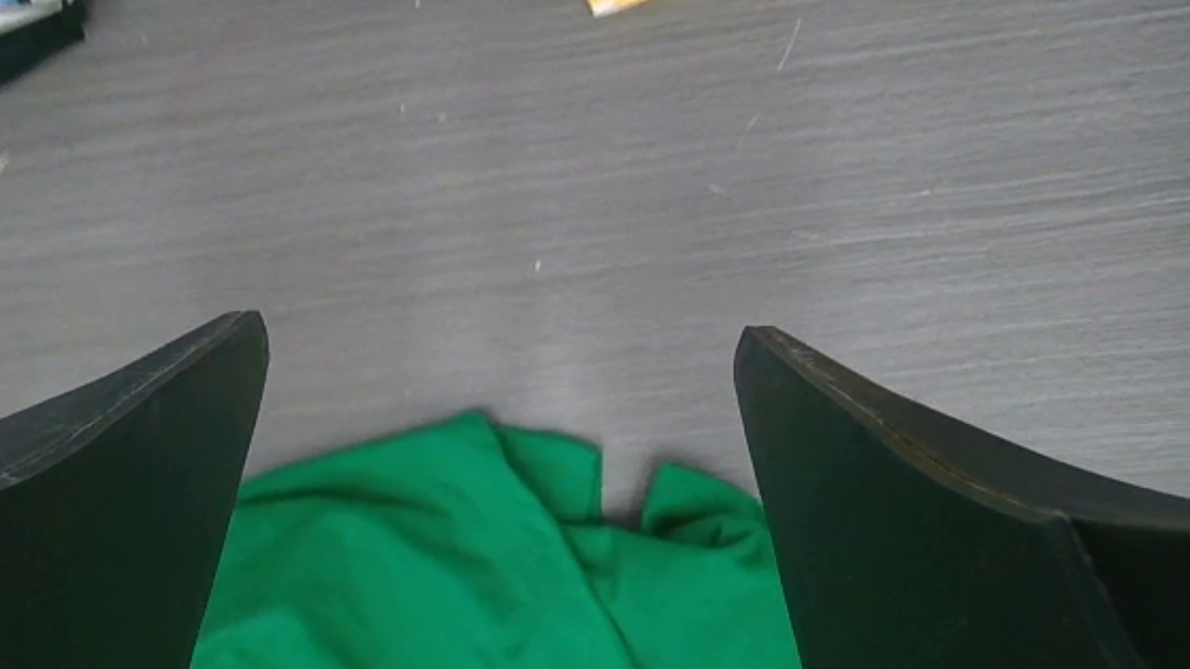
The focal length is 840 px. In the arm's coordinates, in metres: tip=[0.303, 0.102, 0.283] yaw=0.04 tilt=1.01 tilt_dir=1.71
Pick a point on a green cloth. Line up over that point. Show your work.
Green cloth: pixel (429, 591)
Spot straight below the gripper: (588, 348)
Gap right in the image ≈ -0.076 m
Gap up in the image ≈ -0.116 m
Image right, in the arm's axes = (cos(yaw), sin(yaw)) = (cos(0.04), sin(0.04)) = (0.999, 0.040)
Image up, in the arm's axes = (-sin(yaw), cos(yaw)) = (-0.040, 0.999)
Move = gap right * image right + gap up * image up = -0.076 * (0.999, 0.040) + (-0.116) * (-0.040, 0.999) = (-0.071, -0.119) m
Target = tip + move = (0.303, 0.102) + (-0.071, -0.119) = (0.232, -0.017) m
Distance to move = sqrt((-0.071)^2 + (-0.119)^2) = 0.139 m
Lined up already (within 0.02 m)? 0.139 >= 0.02, so no
